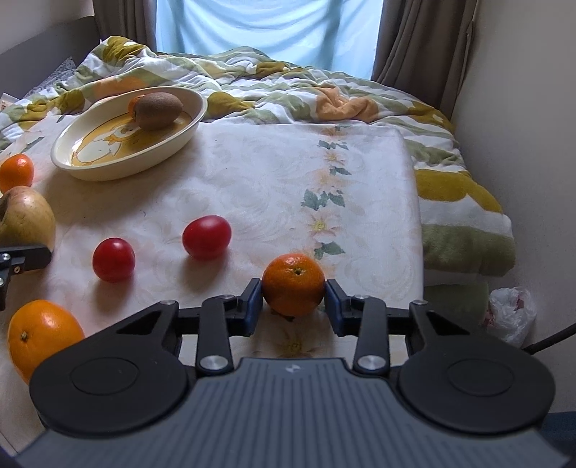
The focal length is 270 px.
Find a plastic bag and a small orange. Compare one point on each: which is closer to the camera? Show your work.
Plastic bag: at (511, 315), depth ≈ 41.9 cm
Small orange: at (292, 280), depth ≈ 12.5 cm
Compare the depths: 12.5 < 41.9
Closer to the camera: small orange
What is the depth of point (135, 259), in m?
0.17
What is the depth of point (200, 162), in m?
0.25
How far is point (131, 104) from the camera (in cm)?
27.7
